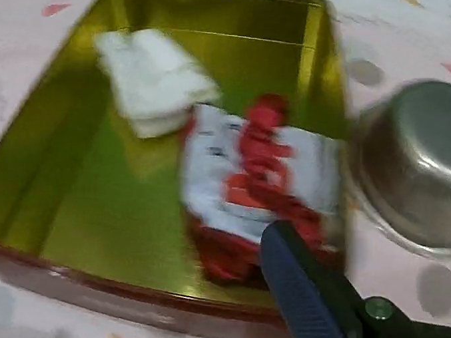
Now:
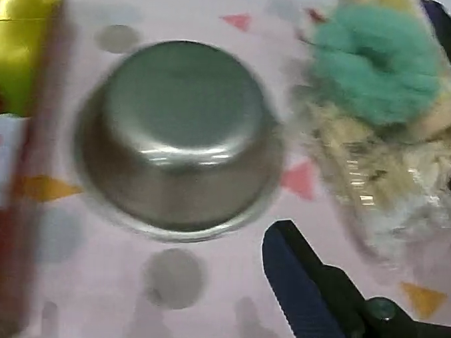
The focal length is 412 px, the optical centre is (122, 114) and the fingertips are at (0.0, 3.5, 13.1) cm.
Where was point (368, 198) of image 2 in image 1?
out of view
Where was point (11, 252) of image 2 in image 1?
[346, 258]
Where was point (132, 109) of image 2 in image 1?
[418, 136]
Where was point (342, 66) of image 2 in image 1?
out of view
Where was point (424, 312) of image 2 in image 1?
out of view
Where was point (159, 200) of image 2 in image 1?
[432, 219]
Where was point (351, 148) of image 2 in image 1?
out of view
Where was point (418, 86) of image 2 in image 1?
out of view
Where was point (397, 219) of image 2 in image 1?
out of view
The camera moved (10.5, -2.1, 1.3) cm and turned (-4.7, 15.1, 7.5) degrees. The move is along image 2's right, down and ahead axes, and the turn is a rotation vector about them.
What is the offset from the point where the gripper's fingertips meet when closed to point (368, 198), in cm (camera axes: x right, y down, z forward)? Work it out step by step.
Match in image 1: out of view, so can't triangulate
Depth by eye: about 19.2 cm
Right of the camera: about 13.4 cm
Down from the camera: about 4.5 cm
From the fingertips = (right, down, depth) - fingertips = (13.4, 4.5, 19.2) - (0.0, 3.5, 13.1) = (13.4, 1.0, 6.1) cm
If I closed now, would that point be between the fingertips? no
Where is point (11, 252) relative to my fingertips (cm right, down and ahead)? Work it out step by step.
Match in image 1: (346, 258)
Lens distortion: too large to triangulate
Depth by eye: about 16.1 cm
Right of the camera: about -4.6 cm
Down from the camera: about 5.8 cm
From the fingertips = (right, down, depth) - fingertips = (-4.6, 5.8, 16.1) - (0.0, 3.5, 13.1) = (-4.6, 2.3, 3.0) cm
If I closed now, would that point be between the fingertips? no
